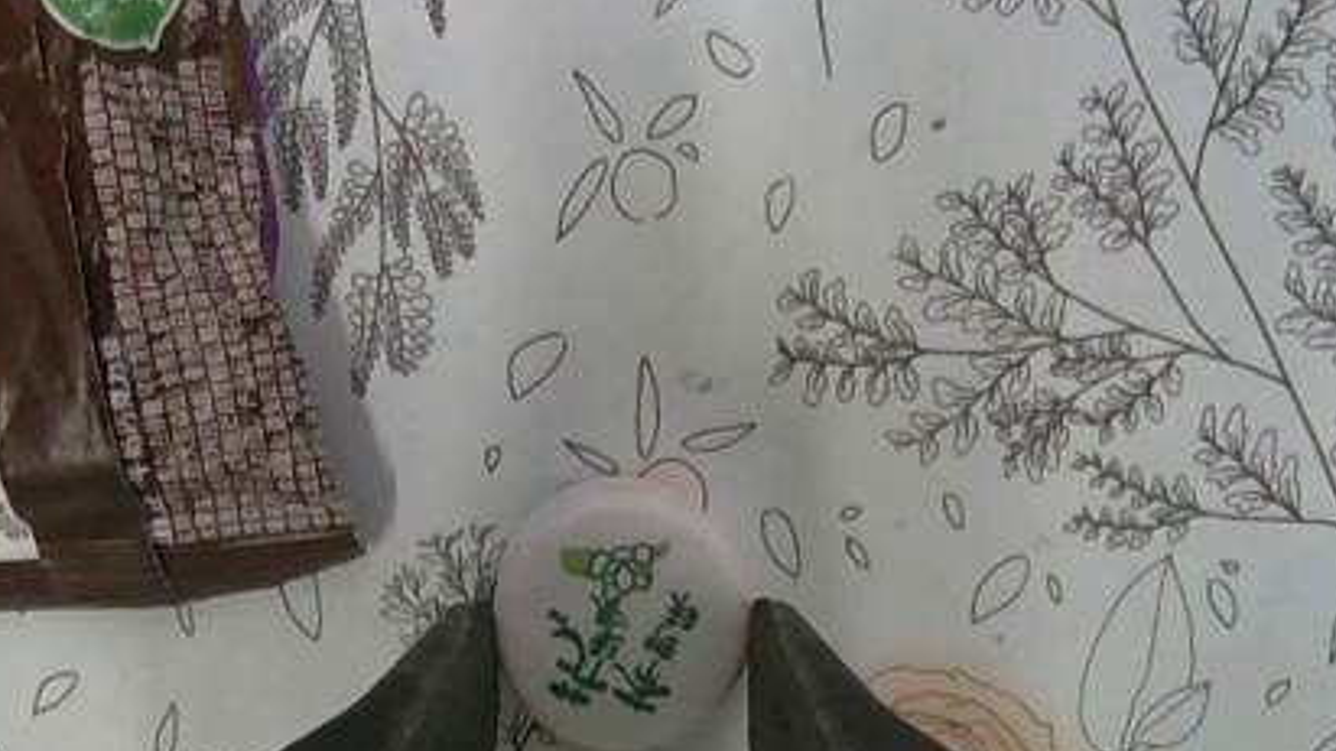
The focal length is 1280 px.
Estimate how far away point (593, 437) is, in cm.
15.1
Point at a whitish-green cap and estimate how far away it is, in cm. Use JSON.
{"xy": [625, 612], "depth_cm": 14.3}
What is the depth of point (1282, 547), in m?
0.158
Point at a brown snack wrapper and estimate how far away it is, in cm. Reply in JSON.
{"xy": [21, 164], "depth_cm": 12.7}
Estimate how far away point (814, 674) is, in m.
0.118
